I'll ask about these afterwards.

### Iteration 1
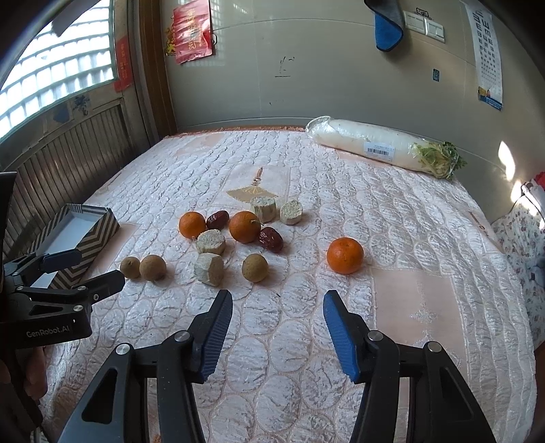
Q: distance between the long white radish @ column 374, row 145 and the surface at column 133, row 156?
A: 76.2 centimeters.
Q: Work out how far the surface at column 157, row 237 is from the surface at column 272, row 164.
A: 23.0 centimeters.
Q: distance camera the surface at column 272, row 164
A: 35.7 centimeters.

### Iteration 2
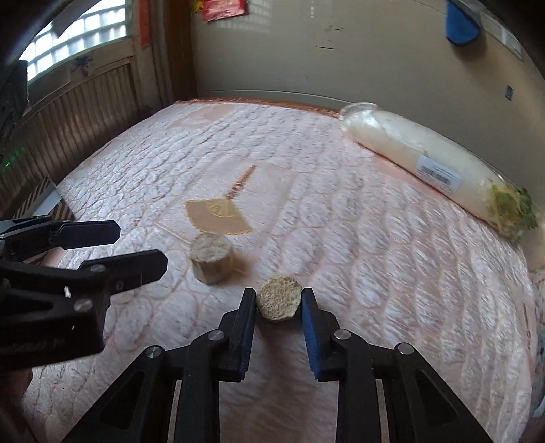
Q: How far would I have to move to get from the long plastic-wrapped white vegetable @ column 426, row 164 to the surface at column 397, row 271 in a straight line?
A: 15.1 centimeters.
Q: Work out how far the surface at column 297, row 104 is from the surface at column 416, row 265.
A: 42.0 centimeters.
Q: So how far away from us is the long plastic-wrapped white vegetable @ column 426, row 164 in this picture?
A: 18.9 centimeters.

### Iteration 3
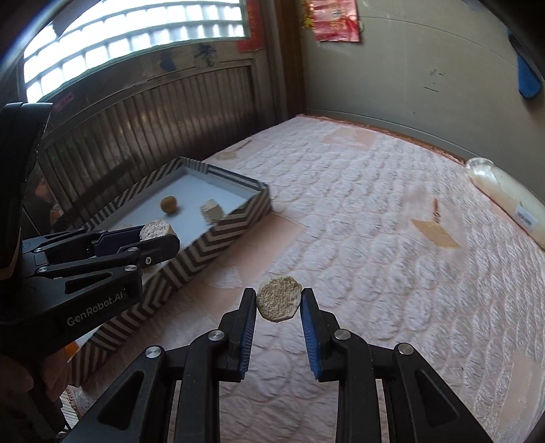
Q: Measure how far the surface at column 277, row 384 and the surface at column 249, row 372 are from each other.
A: 2.3 centimeters.
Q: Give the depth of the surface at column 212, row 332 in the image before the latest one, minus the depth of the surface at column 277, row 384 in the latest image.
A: -4.7 centimeters.
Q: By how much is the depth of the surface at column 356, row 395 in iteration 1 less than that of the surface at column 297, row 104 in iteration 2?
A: 28.7 centimeters.
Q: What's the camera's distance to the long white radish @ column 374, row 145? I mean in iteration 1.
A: 32.9 centimeters.
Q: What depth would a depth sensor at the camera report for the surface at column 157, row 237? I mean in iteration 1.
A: 23.6 centimeters.
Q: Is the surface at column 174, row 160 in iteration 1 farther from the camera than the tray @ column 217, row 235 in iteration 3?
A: Yes.
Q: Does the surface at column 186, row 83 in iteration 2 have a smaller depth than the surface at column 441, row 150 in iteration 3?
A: No.
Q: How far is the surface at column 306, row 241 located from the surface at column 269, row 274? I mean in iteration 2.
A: 4.1 centimeters.
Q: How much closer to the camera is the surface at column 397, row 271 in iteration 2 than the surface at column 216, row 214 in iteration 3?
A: 9.3 centimeters.
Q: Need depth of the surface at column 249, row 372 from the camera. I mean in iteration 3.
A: 13.3 centimeters.
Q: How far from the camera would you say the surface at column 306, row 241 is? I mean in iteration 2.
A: 16.1 centimeters.
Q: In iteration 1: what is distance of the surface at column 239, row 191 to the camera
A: 29.5 centimeters.
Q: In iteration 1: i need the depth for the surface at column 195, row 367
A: 6.0 centimeters.
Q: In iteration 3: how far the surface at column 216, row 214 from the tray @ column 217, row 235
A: 4.5 centimeters.
